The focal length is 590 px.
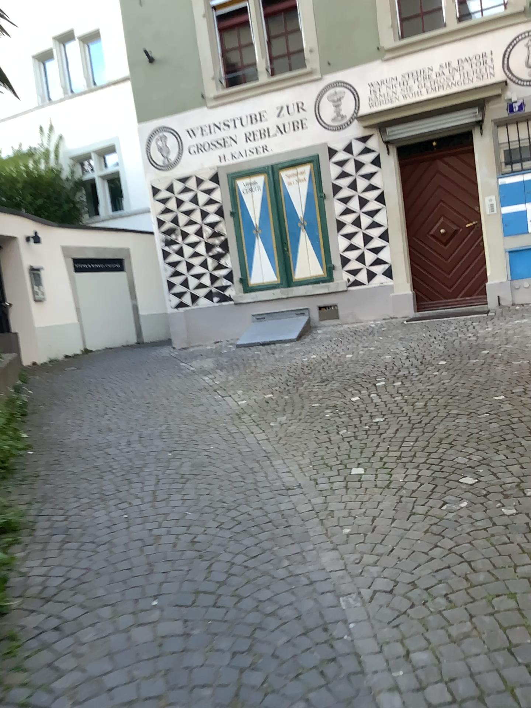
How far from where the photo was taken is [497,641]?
6.02 feet

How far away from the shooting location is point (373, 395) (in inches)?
194

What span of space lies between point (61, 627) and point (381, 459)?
2009 millimetres

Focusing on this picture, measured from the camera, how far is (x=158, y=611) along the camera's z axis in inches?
85.7

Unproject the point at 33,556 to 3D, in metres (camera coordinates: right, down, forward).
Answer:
(-1.04, 0.94, 2.65)

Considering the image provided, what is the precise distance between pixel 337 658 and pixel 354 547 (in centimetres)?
69

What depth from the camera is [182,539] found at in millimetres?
2738

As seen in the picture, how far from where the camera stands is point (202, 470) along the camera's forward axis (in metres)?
3.67

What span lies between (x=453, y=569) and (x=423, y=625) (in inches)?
13.6

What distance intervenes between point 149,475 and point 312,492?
1.07 meters

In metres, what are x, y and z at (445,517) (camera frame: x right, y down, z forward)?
(0.81, 0.77, 2.65)

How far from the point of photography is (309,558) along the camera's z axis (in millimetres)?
2482

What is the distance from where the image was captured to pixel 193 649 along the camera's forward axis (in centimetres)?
195

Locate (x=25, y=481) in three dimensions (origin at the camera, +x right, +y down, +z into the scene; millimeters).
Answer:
(-1480, 835, 3641)

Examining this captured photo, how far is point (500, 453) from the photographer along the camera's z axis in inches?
127

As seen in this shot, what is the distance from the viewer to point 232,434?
4438 mm
